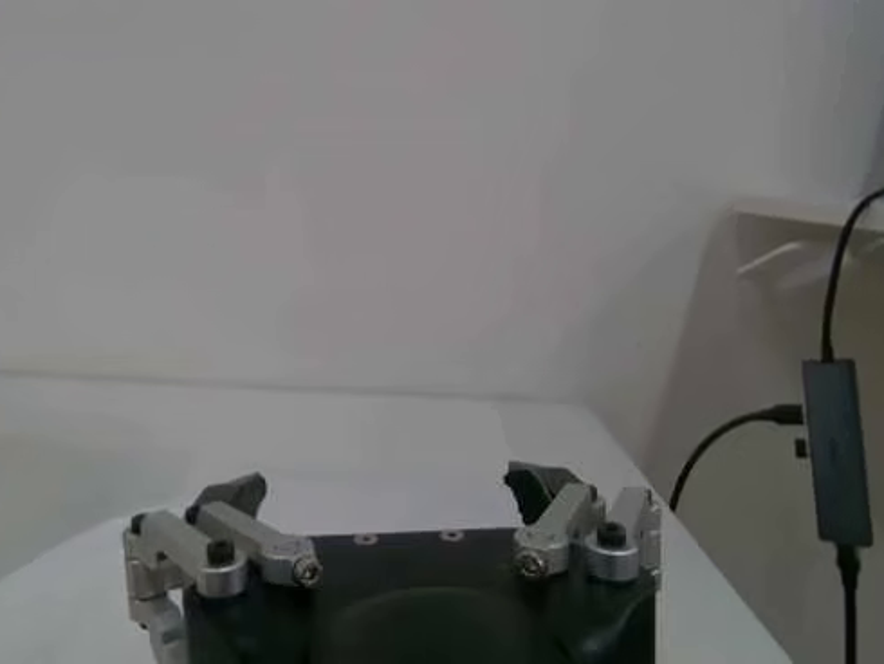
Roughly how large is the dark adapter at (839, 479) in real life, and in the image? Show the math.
Physical size ≈ 12.2 cm
Edge pixels: (826, 361), (847, 545)
Size in pixels = √((847 - 826)² + (545 - 361)²) = 185 px
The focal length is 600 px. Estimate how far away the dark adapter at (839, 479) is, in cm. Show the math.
Distance from the camera = focal length · physical size / size in pixels = 600 · 12.2 / 185 = 39.6 cm
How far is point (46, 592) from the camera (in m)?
0.298
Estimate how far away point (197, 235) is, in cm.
59.3
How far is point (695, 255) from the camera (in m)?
0.576
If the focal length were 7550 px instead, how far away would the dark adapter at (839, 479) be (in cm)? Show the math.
Distance from the camera = focal length · physical size / size in pixels = 7550 · 12.2 / 185 = 497.9 cm
